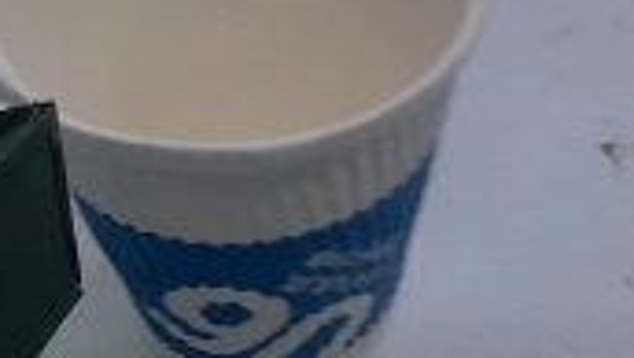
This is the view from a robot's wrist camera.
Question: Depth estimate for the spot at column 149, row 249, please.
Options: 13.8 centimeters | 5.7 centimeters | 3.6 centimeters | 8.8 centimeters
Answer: 13.8 centimeters

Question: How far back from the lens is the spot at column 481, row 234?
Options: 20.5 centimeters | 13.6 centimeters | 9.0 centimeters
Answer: 20.5 centimeters

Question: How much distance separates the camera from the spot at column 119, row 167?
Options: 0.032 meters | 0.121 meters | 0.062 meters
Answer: 0.121 meters

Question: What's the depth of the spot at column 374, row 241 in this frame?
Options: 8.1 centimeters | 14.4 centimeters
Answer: 14.4 centimeters

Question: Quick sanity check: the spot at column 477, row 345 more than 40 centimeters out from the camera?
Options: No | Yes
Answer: No

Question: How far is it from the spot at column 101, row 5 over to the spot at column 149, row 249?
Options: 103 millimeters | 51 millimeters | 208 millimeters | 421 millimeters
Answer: 51 millimeters

